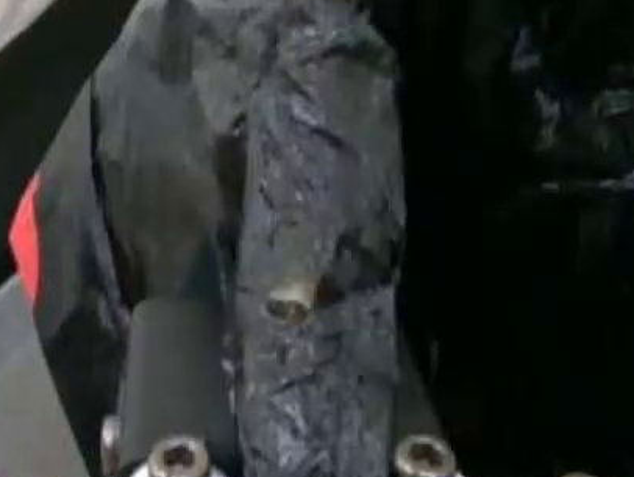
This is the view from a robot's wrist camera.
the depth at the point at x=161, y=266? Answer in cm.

13.0

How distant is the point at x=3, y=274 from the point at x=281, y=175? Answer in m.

0.415

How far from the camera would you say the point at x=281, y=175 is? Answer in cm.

10.5

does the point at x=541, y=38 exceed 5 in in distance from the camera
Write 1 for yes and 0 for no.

1

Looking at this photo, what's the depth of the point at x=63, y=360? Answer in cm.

15.3

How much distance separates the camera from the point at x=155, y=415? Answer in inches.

3.9

